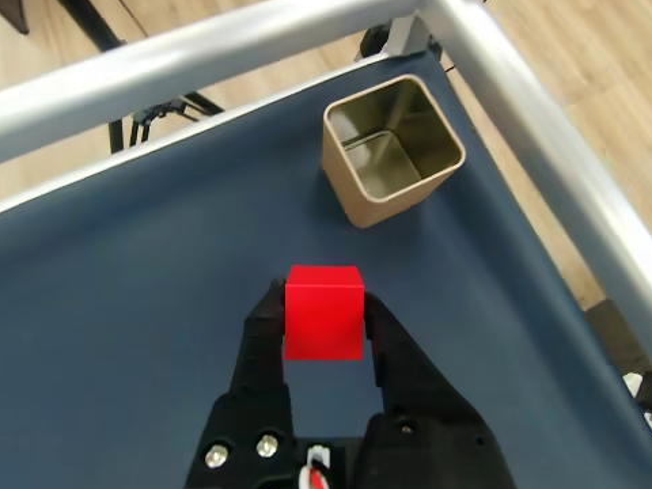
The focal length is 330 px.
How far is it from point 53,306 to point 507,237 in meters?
0.372

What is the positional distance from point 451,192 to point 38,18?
1465 mm

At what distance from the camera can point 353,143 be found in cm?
28.9

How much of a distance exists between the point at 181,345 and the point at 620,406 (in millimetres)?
361

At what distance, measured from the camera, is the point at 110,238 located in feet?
0.891

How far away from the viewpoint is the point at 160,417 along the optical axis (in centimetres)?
26.0

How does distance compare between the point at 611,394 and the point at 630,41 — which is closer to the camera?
the point at 611,394

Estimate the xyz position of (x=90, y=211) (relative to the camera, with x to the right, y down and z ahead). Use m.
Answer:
(-0.190, -0.027, 0.273)

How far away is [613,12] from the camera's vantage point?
44.12 inches

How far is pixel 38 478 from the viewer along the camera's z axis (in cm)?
25.1

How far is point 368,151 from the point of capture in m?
0.291

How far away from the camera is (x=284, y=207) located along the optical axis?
0.929ft

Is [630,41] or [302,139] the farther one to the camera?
[630,41]

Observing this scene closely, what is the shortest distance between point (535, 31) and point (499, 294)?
1281 mm

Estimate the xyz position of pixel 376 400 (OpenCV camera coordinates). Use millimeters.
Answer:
(40, 121, 275)

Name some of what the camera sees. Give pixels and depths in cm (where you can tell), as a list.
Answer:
- container (393,150): 29.3 cm
- red cube (322,313)

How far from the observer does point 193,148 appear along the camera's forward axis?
28.5 centimetres
